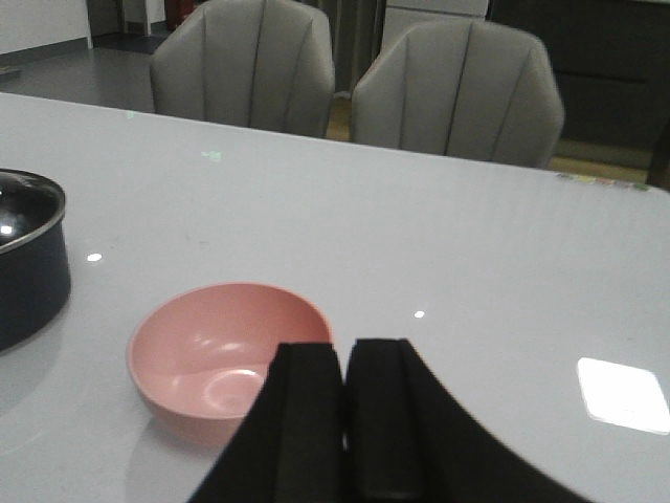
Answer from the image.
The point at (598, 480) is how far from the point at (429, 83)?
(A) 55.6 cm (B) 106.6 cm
(B) 106.6 cm
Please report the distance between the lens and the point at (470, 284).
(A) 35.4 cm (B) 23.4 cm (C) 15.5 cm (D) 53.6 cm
(D) 53.6 cm
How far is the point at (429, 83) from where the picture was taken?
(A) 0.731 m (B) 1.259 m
(B) 1.259 m
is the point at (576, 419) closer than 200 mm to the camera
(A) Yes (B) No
(B) No
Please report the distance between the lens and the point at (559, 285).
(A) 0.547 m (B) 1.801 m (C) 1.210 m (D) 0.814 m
(A) 0.547 m
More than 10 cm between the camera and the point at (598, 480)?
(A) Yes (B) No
(A) Yes
